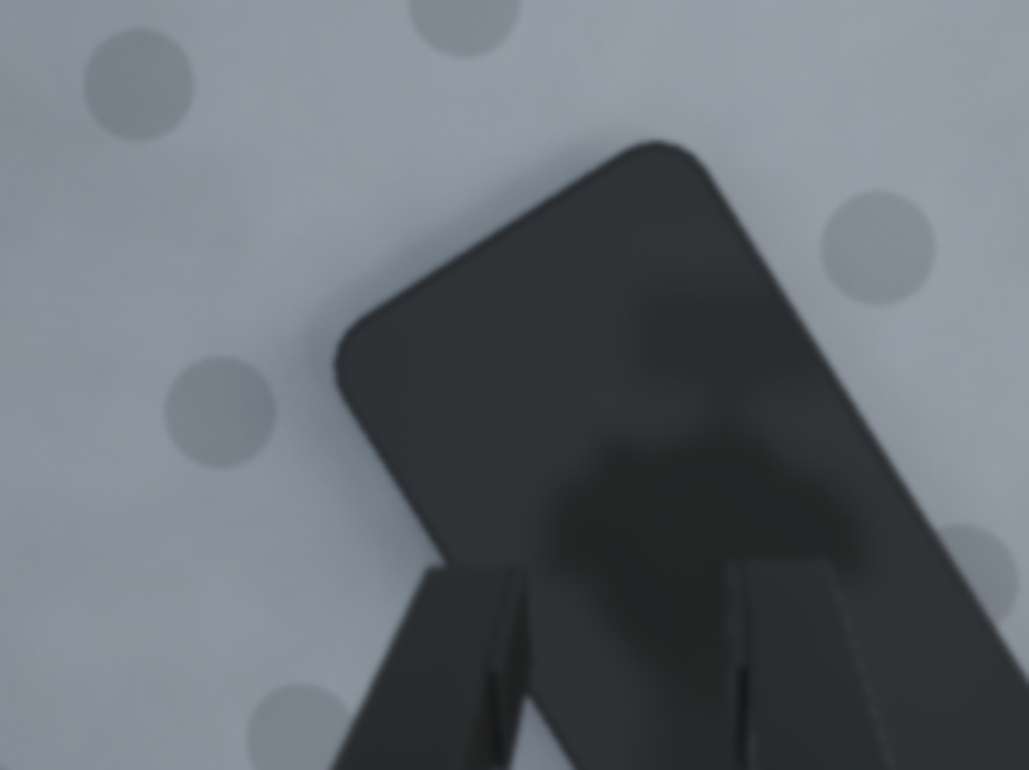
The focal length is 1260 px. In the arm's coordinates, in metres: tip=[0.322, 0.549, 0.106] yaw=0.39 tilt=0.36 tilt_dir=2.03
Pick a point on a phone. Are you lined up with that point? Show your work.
Phone: at (628, 495)
Spot straight below the gripper: (666, 509)
Gap right in the image ≈ -0.006 m
Gap up in the image ≈ 0.003 m
Image right, in the arm's axes = (cos(yaw), sin(yaw)) = (cos(0.39), sin(0.39)) = (0.925, 0.380)
Image up, in the arm's axes = (-sin(yaw), cos(yaw)) = (-0.380, 0.925)
Move = gap right × image right + gap up × image up = -0.006 × (0.925, 0.380) + 0.003 × (-0.380, 0.925) = (-0.007, 0.000) m
New position = tip + move = (0.322, 0.549) + (-0.007, 0.000) = (0.315, 0.549) m
Distance to move = √((-0.007)² + 0.000²) = 0.007 m
Lined up (within 0.02 m)? 0.007 < 0.02, so yes
